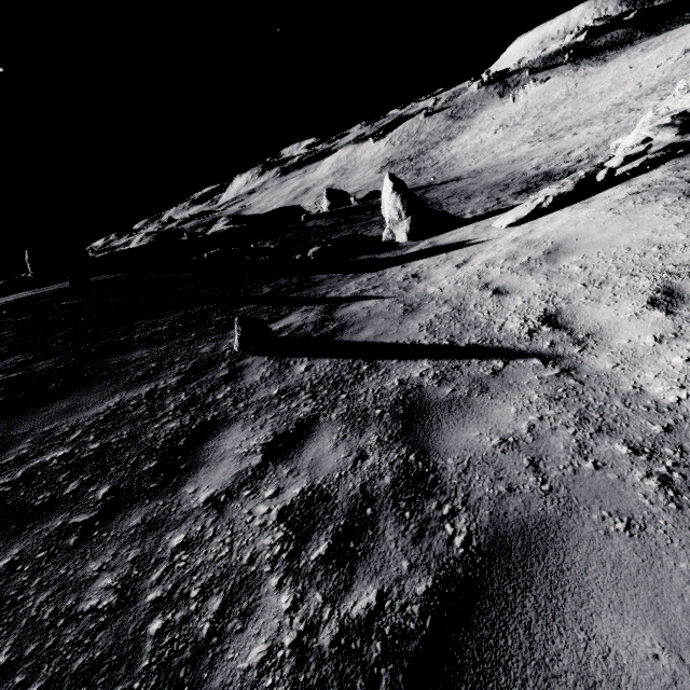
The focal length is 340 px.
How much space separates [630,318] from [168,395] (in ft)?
17.7

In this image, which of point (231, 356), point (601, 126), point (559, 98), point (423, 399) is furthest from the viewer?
point (559, 98)

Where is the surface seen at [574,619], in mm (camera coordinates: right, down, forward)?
(1022, 1224, 1539)

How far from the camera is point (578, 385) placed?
9.96ft

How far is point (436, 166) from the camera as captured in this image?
68250mm

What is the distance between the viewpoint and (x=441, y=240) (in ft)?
35.7

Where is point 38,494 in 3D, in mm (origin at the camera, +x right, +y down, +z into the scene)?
(-2674, 1302, 3008)

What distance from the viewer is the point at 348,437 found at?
120 inches

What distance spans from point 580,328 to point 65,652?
4.86 meters

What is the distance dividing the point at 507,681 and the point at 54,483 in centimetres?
371

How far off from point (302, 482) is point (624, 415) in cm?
249

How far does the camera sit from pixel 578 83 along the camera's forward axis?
6272cm

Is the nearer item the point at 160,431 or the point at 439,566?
the point at 439,566

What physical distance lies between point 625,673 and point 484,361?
8.77ft

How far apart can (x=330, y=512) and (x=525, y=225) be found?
28.1 feet

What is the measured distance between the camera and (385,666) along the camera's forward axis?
153 cm

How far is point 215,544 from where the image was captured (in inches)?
90.4

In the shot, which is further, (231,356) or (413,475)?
(231,356)

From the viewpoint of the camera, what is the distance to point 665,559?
66.1 inches

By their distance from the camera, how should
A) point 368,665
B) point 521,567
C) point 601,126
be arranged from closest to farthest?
point 368,665, point 521,567, point 601,126

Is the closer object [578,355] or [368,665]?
[368,665]

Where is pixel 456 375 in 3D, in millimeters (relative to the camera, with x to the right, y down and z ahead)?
(1167, 321, 3609)

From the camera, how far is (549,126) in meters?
51.2
